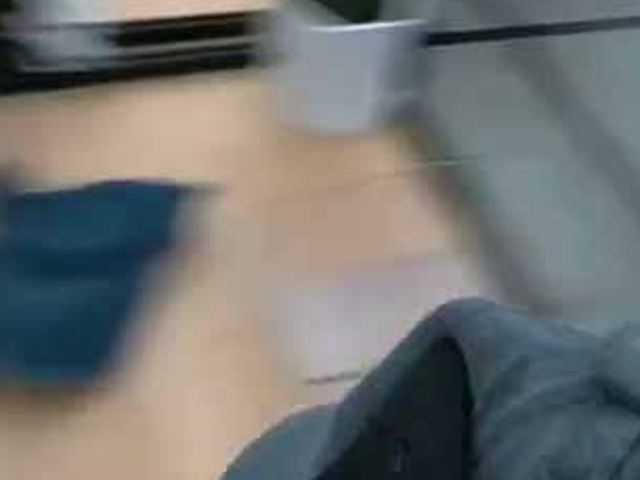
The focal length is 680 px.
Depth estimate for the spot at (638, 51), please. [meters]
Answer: ~2.45 m
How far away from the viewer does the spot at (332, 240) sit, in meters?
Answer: ~0.62 m
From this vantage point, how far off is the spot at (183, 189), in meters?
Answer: ~0.56 m
